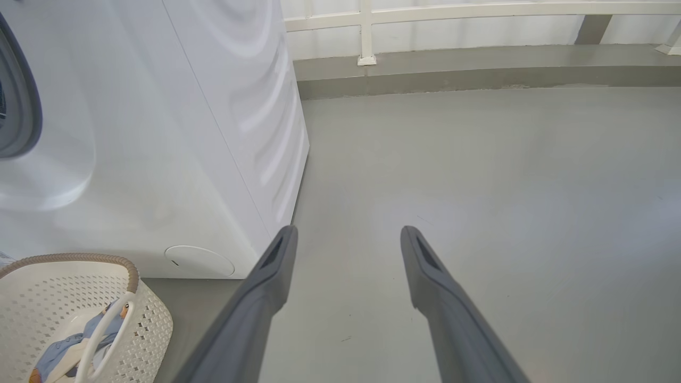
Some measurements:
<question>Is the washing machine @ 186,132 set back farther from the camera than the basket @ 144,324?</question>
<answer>No.</answer>
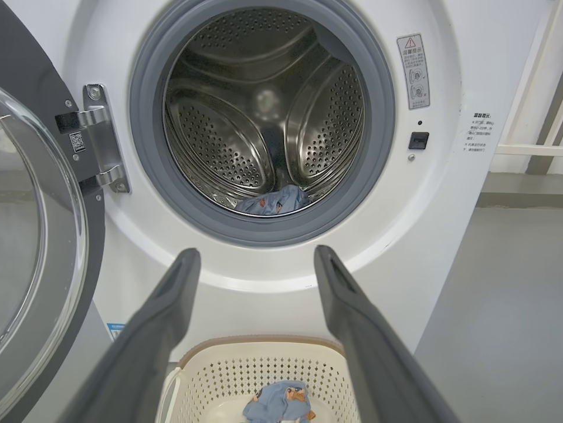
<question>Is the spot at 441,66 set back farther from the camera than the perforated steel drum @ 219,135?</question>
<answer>No.</answer>
